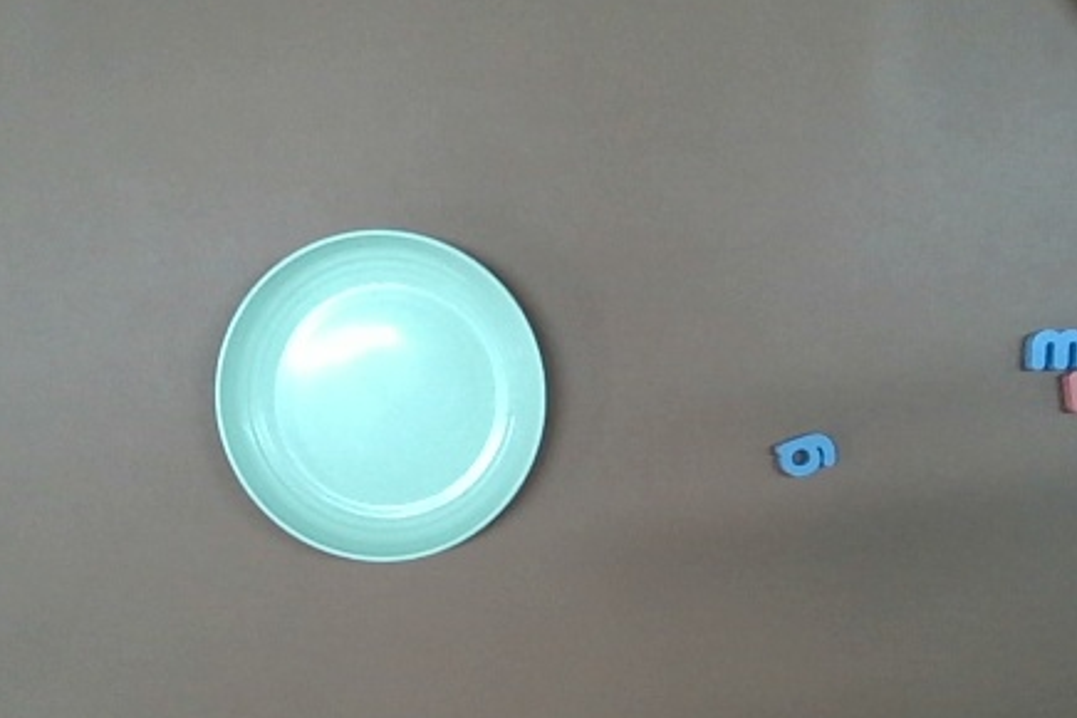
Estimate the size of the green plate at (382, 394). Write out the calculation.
Actual size ≈ 19.9 cm
Edges: (381, 231), (381, 560)
Apparent size = 560 - 231 = 329 px
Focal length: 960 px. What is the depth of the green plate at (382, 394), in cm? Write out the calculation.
Depth = focal length * actual size / apparent size = 960 * 19.9 / 329 = 58.1 cm
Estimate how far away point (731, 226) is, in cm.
58.4
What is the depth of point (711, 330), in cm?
59.1
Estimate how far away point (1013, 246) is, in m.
0.581
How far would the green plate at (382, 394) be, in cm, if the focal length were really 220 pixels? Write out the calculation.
Depth = focal length * actual size / apparent size = 220 * 19.9 / 329 = 13.3 cm
